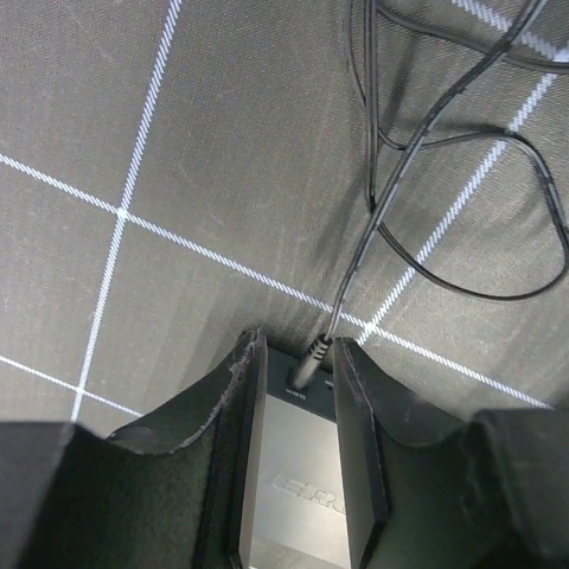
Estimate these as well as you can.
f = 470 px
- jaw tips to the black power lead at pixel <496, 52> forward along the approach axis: 4.9 cm
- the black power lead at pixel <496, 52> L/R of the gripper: Right
